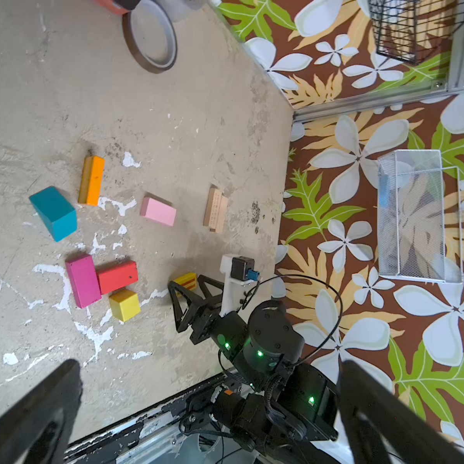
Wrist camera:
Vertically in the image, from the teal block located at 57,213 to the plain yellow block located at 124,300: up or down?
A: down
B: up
A
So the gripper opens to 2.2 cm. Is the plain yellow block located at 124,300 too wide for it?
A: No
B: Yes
B
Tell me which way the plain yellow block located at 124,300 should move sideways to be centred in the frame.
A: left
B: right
B
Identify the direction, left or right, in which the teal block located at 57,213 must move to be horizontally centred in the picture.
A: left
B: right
B
